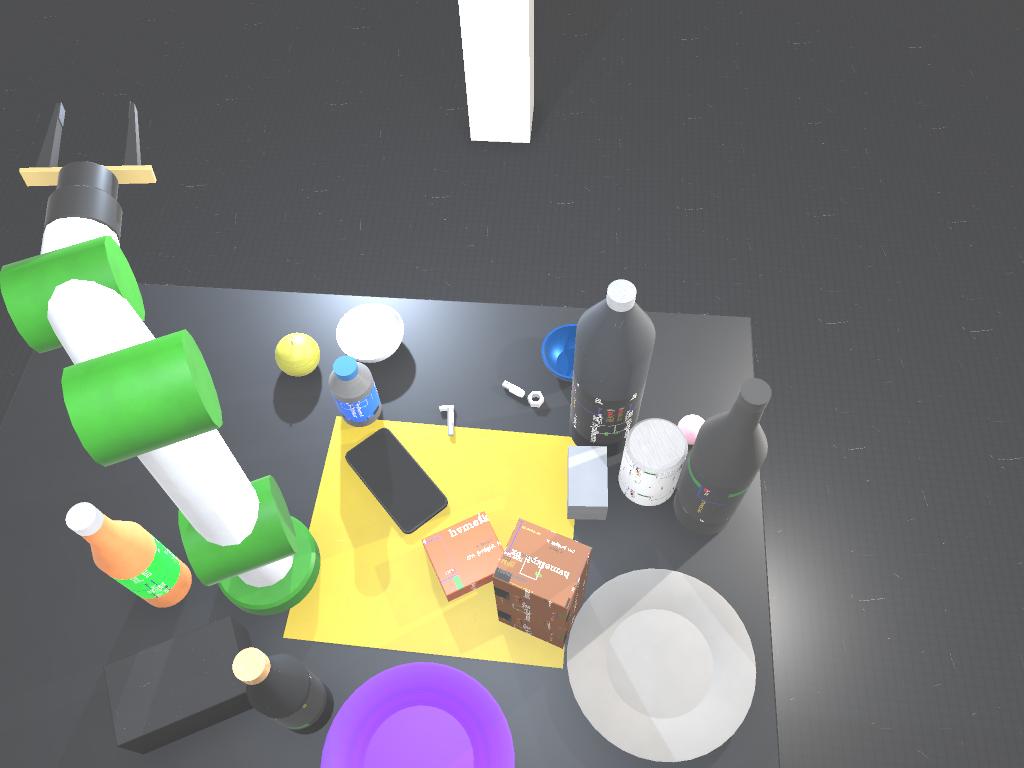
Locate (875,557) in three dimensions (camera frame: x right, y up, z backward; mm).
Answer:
(713, -340, -1666)

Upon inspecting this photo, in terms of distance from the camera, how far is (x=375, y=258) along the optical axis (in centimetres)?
206.7

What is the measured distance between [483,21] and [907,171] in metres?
1.13

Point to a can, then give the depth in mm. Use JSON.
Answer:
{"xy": [652, 461], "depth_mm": 1000}

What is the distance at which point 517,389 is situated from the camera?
1.17 meters

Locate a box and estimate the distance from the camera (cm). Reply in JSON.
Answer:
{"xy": [177, 686], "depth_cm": 92.3}

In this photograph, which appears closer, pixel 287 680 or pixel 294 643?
pixel 287 680

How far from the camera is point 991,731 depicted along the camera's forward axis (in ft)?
4.93

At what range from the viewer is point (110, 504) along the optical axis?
110.9 centimetres

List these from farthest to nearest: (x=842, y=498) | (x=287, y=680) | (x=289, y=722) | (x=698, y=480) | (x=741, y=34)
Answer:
(x=741, y=34) → (x=842, y=498) → (x=698, y=480) → (x=289, y=722) → (x=287, y=680)

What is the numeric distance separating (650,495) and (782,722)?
73.0 centimetres

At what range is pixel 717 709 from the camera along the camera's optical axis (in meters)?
0.95

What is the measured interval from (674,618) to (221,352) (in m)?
0.72

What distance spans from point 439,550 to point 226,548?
25.7 cm

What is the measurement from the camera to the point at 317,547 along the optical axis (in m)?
1.06

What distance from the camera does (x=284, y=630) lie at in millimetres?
1022

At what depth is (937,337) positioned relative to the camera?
191.4 cm

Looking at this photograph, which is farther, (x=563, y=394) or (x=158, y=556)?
(x=563, y=394)

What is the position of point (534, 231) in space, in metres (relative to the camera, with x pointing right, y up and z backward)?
(0.056, 0.377, -2.096)
